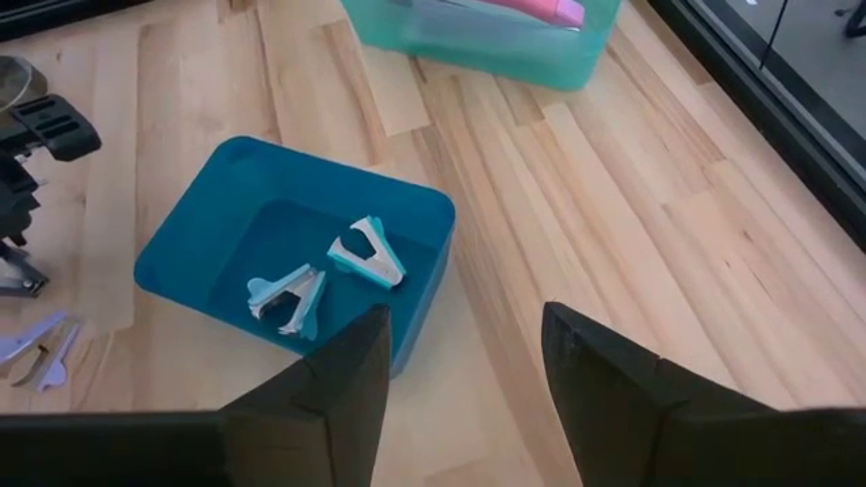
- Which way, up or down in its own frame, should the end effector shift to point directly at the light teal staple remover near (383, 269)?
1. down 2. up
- 1. down
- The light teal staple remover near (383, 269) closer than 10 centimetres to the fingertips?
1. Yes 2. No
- 2. No
